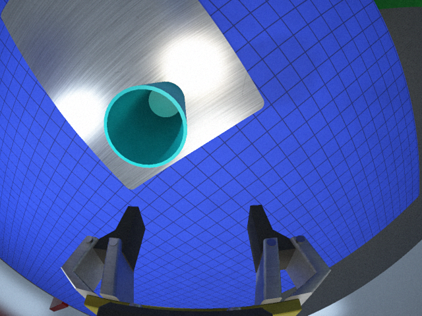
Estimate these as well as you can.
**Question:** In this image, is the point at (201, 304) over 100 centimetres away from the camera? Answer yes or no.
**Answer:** No

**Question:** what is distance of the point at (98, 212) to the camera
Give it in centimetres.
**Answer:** 35.0 centimetres

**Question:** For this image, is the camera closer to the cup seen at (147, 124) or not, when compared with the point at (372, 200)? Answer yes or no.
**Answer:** Yes

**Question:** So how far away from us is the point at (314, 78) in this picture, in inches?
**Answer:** 9.9 inches

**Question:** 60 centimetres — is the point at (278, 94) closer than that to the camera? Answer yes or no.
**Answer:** Yes

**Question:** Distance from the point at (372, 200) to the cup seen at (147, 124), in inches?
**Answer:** 19.3 inches

